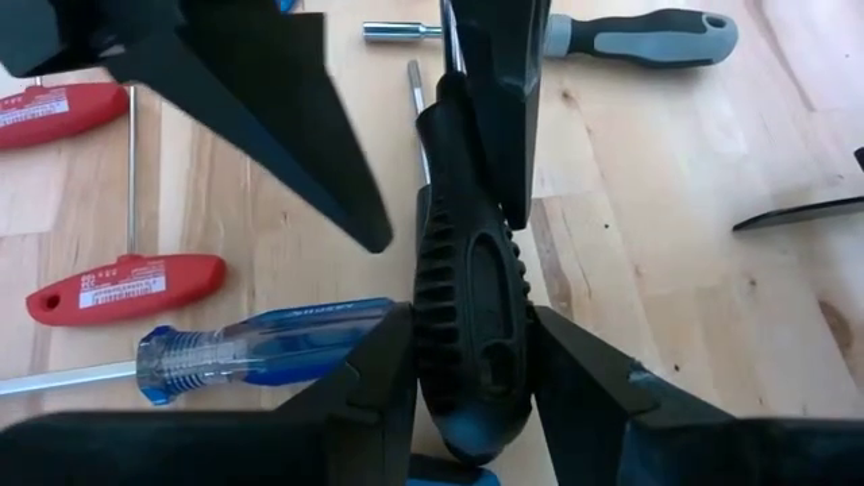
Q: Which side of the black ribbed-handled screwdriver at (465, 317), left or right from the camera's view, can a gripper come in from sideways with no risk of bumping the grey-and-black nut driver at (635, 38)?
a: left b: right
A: a
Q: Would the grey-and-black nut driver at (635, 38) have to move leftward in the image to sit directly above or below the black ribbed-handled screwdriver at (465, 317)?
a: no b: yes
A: b
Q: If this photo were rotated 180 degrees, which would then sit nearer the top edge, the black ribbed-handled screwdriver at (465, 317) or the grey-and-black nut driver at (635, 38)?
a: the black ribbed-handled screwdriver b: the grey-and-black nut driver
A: a
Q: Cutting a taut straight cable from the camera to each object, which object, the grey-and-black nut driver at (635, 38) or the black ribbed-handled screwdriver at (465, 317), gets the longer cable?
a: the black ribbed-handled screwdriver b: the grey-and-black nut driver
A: b
